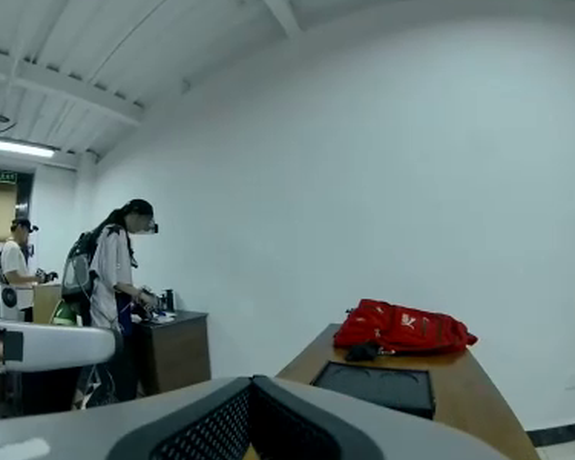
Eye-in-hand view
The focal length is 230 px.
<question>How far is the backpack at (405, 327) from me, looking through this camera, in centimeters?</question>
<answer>76.0 cm.</answer>
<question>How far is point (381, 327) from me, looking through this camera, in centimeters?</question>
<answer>78.5 cm.</answer>
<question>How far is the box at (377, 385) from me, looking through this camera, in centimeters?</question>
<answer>39.1 cm.</answer>
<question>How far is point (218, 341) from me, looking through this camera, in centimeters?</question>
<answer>146.7 cm.</answer>
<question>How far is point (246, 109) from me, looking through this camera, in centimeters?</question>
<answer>159.1 cm.</answer>
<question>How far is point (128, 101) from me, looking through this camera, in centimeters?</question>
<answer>200.7 cm.</answer>
